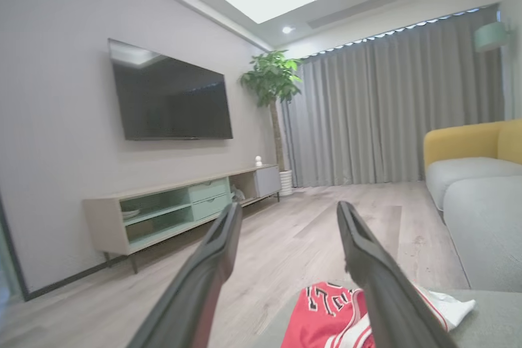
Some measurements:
Pushing the garment @ <327, 324> to the TV console moves it, in depth from the camera, farther
In the image, the TV console is, relative to the garment @ <327, 324>, on the left.
the potted plant is the destination; in depth from the camera, the garment @ <327, 324> goes farther
To place the potted plant at the TV console, the robot would have to move it horizontally to the left in the image.
To reach the potted plant, the wall TV would have to move horizontally in the image, toward the right.
In terms of distance from the viewer, the garment @ <327, 324> is, compared with the wall TV, closer.
Toward the garment @ <327, 324>, the wall TV must move in the image in this vertical direction: down.
